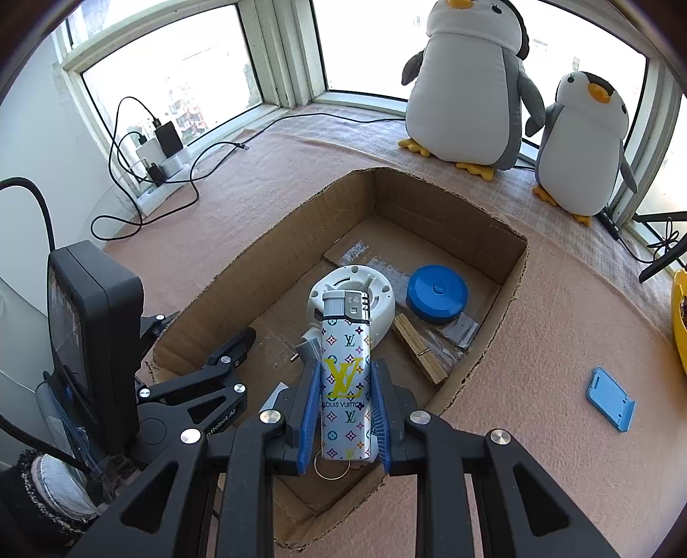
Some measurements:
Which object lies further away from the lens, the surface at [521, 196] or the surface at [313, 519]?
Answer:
Farther: the surface at [521, 196]
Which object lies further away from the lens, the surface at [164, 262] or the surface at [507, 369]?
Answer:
Farther: the surface at [164, 262]
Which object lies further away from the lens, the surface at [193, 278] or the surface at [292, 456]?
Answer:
Farther: the surface at [193, 278]
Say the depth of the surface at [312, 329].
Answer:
Roughly 17.9 cm from the viewpoint.
